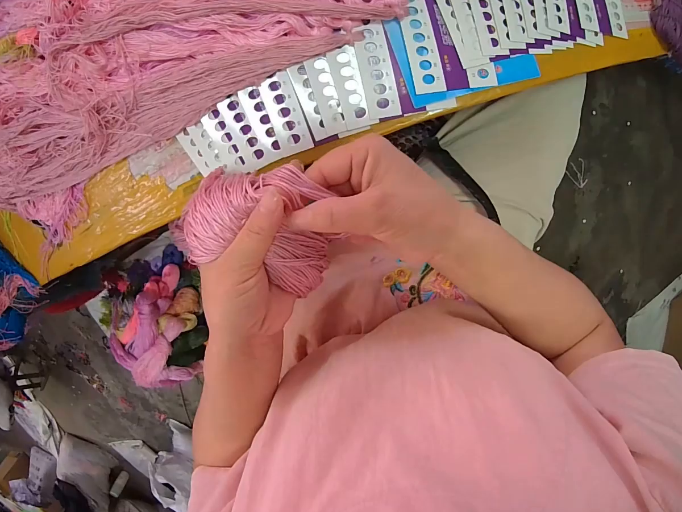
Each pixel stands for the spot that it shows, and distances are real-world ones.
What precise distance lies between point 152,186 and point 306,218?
240 mm

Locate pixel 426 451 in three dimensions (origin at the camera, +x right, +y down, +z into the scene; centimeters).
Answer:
(5.5, 12.0, 18.9)

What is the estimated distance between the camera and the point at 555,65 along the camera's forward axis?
0.274m

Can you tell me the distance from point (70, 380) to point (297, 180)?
5.956 ft

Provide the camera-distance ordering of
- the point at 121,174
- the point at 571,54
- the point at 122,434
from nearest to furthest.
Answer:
1. the point at 571,54
2. the point at 121,174
3. the point at 122,434

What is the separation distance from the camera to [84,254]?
384 mm

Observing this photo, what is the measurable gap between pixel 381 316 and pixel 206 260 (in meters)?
0.161

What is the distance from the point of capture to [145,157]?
33.3 centimetres

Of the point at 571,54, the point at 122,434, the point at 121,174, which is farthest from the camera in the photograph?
the point at 122,434

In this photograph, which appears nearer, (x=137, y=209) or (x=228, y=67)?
(x=228, y=67)

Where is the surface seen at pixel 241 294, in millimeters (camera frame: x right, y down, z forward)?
(-59, 23, 204)

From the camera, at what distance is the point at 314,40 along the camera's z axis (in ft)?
0.877

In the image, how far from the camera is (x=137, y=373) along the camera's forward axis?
32.24 inches

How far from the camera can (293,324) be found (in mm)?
331

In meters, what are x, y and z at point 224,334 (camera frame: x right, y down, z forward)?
(-0.074, 0.051, 0.213)

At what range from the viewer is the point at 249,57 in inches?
10.43

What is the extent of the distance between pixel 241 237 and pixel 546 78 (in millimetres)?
330

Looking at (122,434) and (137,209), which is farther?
(122,434)

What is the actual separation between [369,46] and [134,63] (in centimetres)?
21.8

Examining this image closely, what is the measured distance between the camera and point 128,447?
57.01 inches

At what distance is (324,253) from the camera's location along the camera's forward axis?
249 mm

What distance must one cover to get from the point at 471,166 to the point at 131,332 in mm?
917
